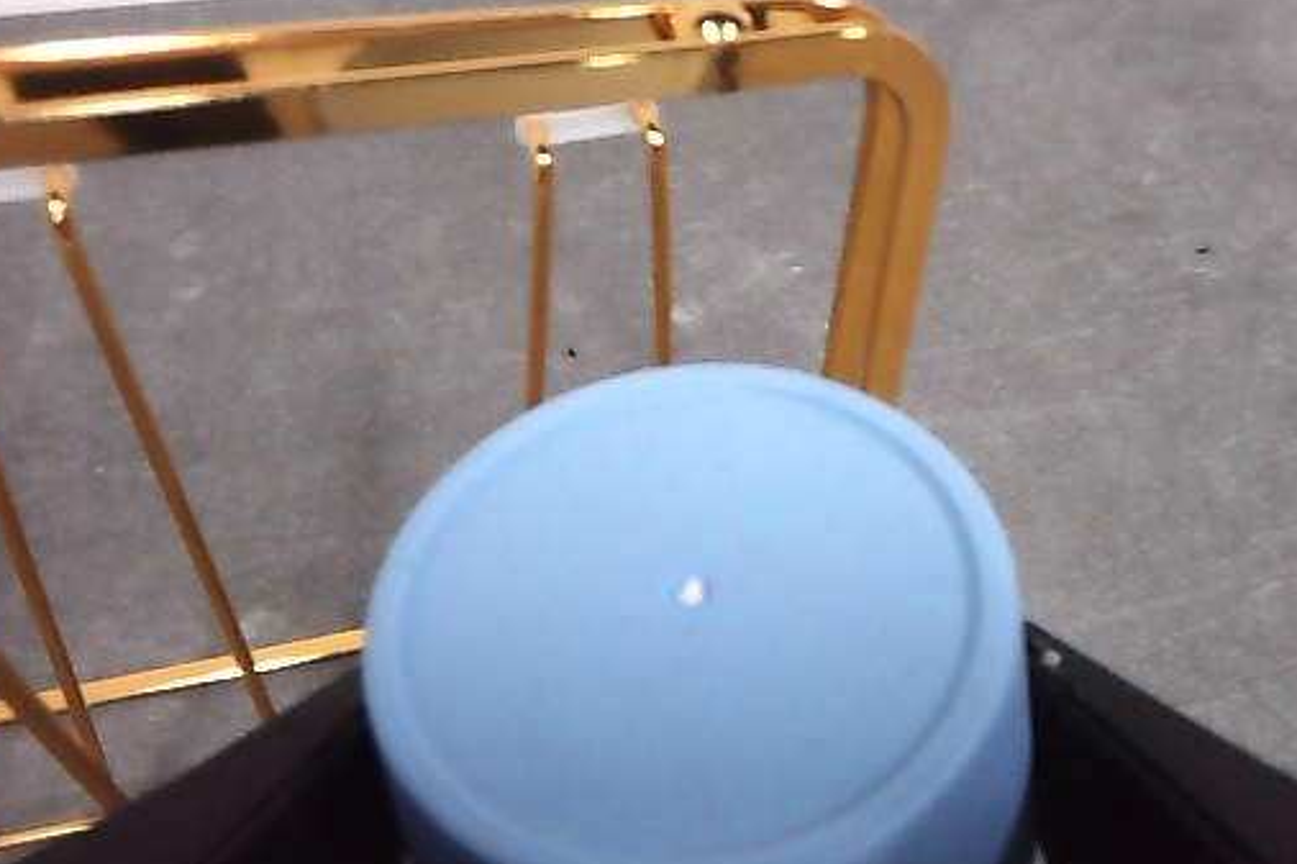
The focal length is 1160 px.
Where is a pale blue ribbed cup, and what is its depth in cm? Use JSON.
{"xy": [693, 660], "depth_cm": 9.2}
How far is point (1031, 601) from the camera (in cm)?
29.6
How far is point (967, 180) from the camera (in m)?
0.44
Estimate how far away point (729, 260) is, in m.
0.40
